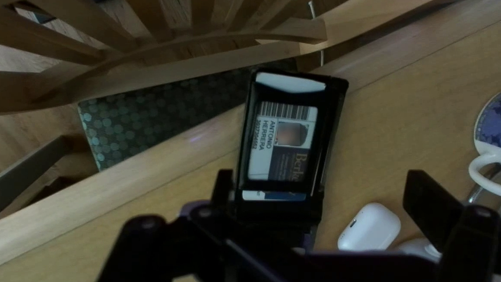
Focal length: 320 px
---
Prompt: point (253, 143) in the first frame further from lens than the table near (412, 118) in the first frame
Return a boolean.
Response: False

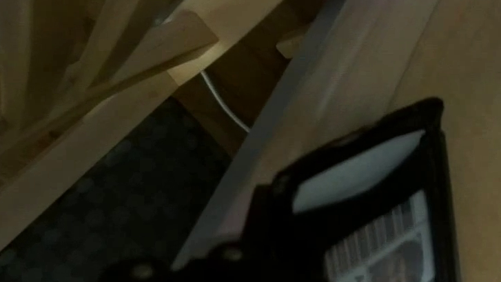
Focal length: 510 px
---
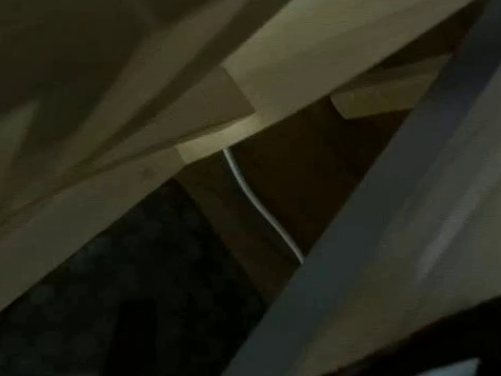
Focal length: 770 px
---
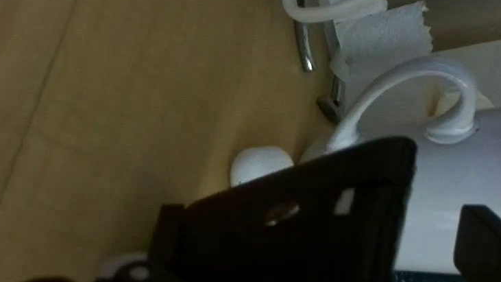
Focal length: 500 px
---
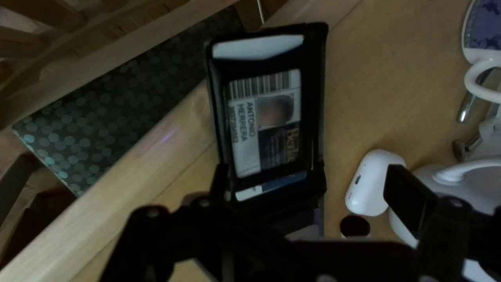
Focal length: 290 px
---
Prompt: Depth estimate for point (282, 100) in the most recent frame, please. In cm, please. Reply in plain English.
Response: I'd say 18.2 cm.

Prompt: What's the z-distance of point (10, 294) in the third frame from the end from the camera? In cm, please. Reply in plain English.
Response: Roughly 46.0 cm from the viewpoint.

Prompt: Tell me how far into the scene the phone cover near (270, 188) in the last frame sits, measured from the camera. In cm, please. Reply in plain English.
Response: It's 20.6 cm away.

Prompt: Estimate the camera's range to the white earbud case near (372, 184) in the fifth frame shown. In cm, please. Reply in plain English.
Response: About 25.0 cm from the camera.

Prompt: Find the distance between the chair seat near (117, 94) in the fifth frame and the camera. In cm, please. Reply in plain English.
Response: The camera is 43.6 cm from the chair seat near (117, 94) in the fifth frame.

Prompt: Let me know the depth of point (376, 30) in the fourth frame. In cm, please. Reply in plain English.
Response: Close to 37.2 cm.

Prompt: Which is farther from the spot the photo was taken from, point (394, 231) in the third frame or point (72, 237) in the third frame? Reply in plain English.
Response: It would be point (72, 237) in the third frame.

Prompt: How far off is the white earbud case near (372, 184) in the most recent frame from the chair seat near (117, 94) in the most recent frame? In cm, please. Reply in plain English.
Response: Close to 37.6 cm.

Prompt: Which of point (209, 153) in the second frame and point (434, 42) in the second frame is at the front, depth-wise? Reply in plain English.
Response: Going with point (434, 42) in the second frame.

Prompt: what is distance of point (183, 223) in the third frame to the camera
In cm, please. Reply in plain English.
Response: Roughly 52.3 cm from the viewpoint.

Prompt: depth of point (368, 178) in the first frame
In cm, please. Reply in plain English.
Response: Roughly 30.5 cm.

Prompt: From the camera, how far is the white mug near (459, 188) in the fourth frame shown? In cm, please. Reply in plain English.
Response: It's 26.2 cm away.

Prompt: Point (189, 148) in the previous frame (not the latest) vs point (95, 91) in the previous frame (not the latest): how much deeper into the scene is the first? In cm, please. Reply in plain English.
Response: 4.5 cm, approximately.

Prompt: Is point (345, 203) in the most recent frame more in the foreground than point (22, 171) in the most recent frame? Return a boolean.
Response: True

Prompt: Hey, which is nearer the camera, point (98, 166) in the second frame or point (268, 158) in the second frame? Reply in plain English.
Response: It looks like point (268, 158) in the second frame is nearer.

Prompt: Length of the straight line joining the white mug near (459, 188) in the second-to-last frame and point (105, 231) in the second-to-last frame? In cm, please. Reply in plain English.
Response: My estimate is 17.7 cm.

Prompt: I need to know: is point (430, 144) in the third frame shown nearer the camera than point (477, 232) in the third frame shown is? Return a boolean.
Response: False

